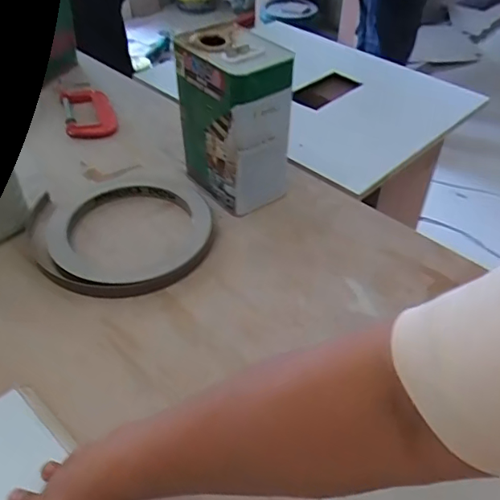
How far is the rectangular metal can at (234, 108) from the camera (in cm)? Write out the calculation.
Endpoints: (233, 22), (233, 214)
Actual size ≈ 29.0 cm
Size in pixels = 214 - 22 = 192 px
Focal length ≈ 520 px
Distance = focal length * actual size / size in pixels = 520 * 29.0 / 192 = 78.5 cm
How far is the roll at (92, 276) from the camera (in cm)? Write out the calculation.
Endpoints: (34, 257), (213, 217)
Actual size ≈ 27.3 cm
Size in pixels = sqrt((213 - 34)^2 + (257 - 217)^2) = 183 px
Distance = focal length * actual size / size in pixels = 520 * 27.3 / 183 = 77.6 cm
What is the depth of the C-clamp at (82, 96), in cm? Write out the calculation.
Endpoints: (65, 121), (118, 121)
Actual size ≈ 10.6 cm
Size in pixels = 118 - 65 = 53 px
Distance = focal length * actual size / size in pixels = 520 * 10.6 / 53 = 104.0 cm
